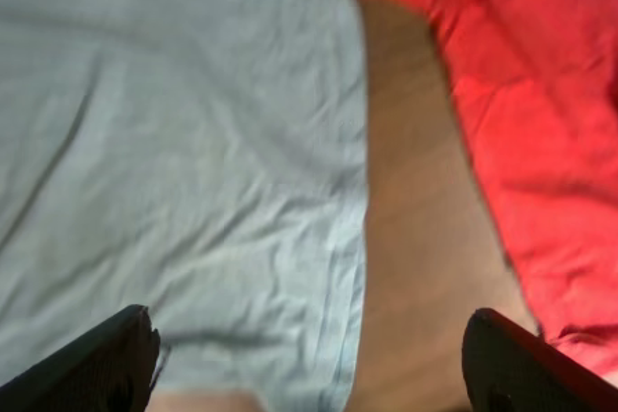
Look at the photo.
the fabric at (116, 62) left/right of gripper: left
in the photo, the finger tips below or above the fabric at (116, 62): below
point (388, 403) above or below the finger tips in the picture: below
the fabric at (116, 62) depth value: 37.2 cm
